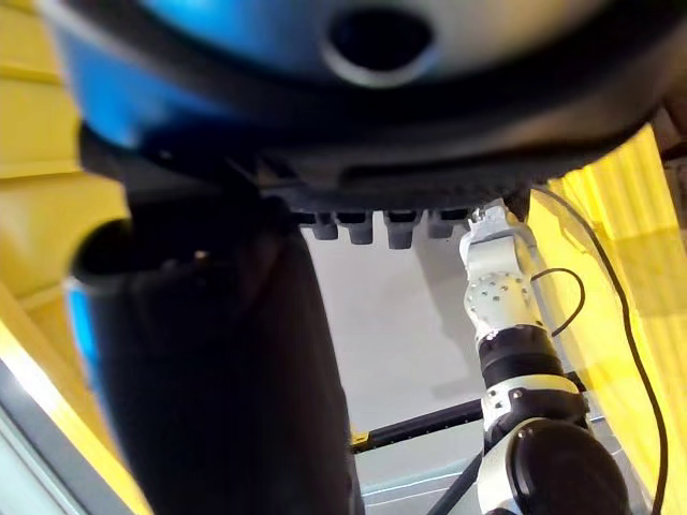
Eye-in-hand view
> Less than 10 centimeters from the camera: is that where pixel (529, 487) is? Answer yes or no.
No.
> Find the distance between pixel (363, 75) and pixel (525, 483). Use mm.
251 millimeters.
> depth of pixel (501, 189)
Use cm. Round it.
7 centimeters.
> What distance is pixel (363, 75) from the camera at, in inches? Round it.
2 inches.
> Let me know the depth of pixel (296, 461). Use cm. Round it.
6 centimeters.
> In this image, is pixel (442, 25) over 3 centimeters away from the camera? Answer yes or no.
Yes.
